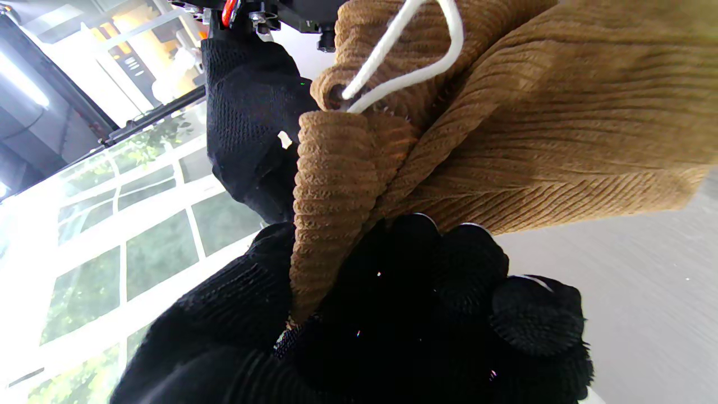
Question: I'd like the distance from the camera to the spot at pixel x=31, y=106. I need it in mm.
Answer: 2922 mm

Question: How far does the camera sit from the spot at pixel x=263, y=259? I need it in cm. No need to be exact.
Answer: 8 cm

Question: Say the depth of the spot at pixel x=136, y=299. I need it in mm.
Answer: 601 mm

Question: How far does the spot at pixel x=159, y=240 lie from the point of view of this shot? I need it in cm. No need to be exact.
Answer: 71 cm

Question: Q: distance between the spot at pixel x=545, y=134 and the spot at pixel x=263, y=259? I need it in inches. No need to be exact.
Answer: 4 in

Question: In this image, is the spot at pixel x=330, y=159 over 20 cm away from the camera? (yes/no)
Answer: no

